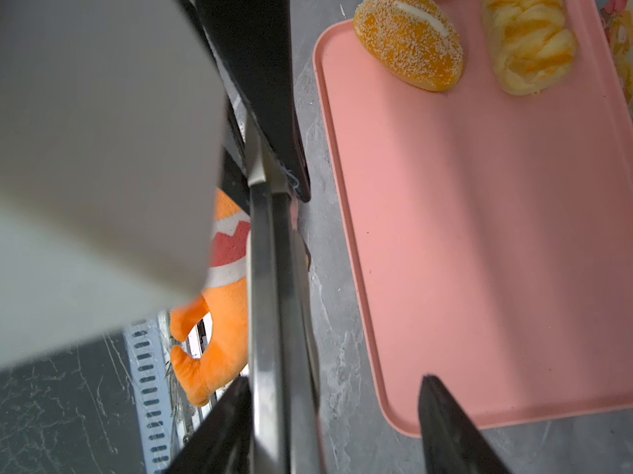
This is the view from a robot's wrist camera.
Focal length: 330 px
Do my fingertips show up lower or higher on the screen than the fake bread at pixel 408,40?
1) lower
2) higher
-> 1)
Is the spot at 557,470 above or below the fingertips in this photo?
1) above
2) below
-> 2)
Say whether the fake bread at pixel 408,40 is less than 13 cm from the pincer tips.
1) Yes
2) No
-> 2)
